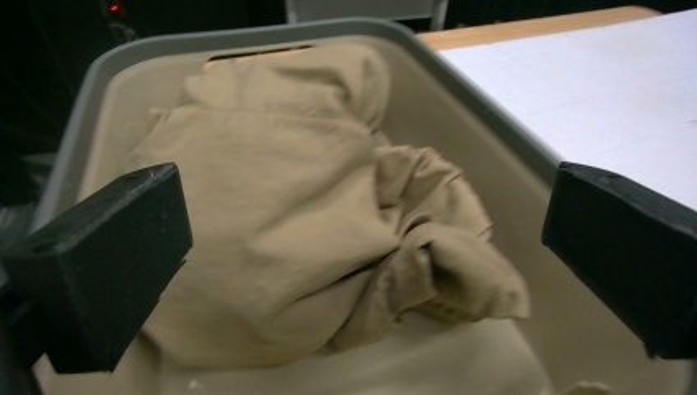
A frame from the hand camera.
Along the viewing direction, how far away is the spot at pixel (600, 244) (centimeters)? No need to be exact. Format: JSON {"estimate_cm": 8}
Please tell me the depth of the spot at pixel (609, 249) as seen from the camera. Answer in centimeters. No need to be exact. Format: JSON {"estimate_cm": 7}
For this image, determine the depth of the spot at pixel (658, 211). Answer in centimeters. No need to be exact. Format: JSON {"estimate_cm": 7}
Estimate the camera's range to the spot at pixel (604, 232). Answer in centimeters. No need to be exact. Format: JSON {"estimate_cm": 7}
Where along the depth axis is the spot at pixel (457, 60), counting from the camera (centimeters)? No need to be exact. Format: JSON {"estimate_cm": 45}
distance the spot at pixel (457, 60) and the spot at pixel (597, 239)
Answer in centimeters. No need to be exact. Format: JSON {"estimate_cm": 43}
